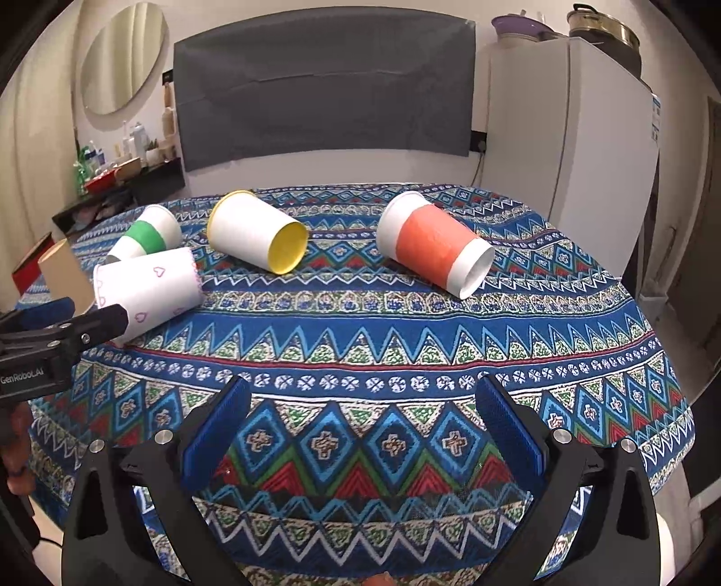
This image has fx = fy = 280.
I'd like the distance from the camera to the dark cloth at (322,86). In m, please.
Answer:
0.75 m
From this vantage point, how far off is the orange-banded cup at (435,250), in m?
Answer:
0.21 m
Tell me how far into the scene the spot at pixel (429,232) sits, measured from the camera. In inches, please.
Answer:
8 in
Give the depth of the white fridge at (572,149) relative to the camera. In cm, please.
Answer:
45 cm
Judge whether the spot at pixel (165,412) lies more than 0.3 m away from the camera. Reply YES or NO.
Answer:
NO
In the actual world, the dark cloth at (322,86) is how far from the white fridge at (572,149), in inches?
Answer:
32 in
